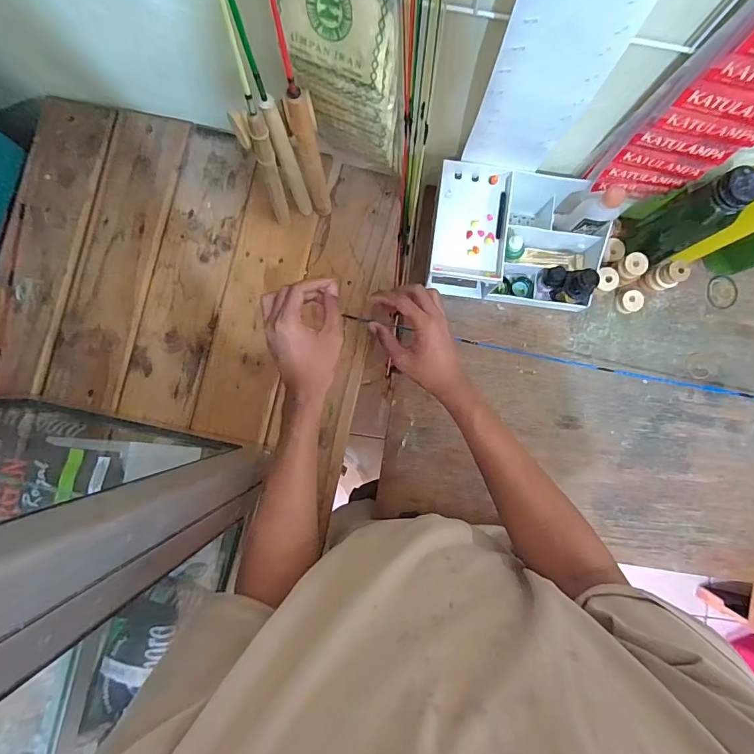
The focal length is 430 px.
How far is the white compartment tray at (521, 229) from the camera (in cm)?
57.9
